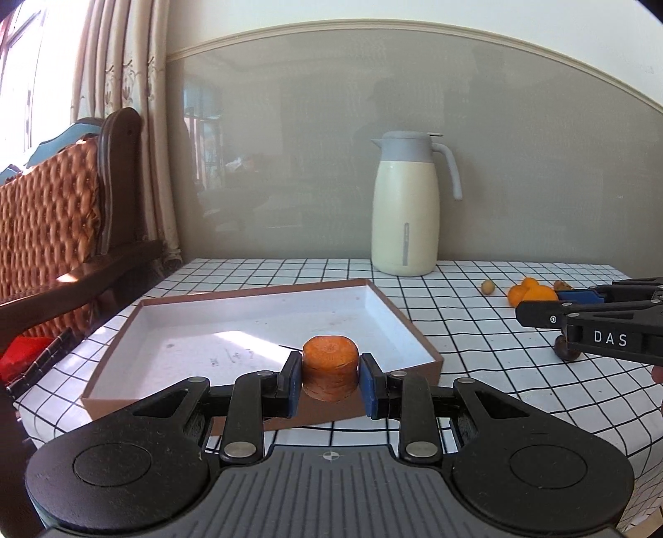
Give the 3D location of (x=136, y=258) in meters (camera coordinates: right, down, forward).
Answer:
(-0.411, -0.056, 0.560)

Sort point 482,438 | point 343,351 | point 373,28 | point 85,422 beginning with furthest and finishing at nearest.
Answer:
point 373,28 → point 85,422 → point 343,351 → point 482,438

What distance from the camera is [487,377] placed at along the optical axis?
29.3cm

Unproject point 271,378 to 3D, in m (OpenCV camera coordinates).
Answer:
(-0.021, 0.032, 0.103)

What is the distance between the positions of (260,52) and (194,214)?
43.0cm

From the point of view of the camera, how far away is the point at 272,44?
21.40 inches

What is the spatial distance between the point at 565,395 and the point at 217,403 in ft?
1.094

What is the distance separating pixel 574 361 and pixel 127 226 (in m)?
0.858

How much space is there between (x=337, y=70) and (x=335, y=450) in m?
0.711

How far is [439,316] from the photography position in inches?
16.89

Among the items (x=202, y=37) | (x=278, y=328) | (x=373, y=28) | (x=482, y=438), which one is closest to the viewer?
(x=482, y=438)

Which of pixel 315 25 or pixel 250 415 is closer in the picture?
pixel 250 415

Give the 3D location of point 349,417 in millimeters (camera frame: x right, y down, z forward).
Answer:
(16, 116, 255)

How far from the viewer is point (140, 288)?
2.019 feet

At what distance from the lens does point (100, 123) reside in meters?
0.531

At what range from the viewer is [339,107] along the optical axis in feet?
1.944

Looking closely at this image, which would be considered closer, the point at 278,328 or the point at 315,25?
the point at 278,328

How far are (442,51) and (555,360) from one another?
65.1 cm

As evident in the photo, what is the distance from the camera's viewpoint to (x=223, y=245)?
0.731 metres

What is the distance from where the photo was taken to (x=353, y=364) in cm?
13.4

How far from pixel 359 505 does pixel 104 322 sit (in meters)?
0.686

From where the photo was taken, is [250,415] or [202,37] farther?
[202,37]

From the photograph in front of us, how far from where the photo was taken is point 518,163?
585mm
